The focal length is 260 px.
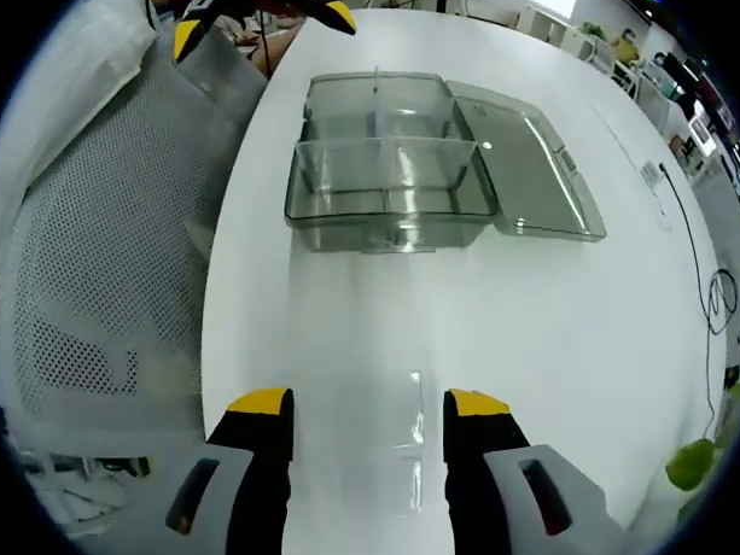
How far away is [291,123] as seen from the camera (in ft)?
0.713

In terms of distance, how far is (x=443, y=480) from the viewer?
12.0 centimetres

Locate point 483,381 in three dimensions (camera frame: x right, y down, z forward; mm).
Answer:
(72, 66, 140)

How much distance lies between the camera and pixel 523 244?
0.170 meters

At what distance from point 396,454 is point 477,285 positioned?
12.1 cm

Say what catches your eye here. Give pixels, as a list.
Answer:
- mesh chair (91, 285)

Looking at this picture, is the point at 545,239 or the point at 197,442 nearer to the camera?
the point at 197,442

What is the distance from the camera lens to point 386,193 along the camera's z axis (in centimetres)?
18.2

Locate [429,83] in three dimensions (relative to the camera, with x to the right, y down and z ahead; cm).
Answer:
(5.4, -17.7, 17.9)

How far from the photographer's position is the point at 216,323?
155 mm

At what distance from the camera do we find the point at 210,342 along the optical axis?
0.150m

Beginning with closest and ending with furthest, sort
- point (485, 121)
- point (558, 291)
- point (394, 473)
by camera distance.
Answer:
point (394, 473) < point (558, 291) < point (485, 121)

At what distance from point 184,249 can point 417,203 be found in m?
0.188

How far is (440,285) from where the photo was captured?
16.1 centimetres

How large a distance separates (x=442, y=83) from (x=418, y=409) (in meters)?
0.261

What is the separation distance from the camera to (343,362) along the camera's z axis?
147mm

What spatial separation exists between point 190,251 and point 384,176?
16.6cm

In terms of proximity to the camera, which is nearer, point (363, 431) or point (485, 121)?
point (363, 431)
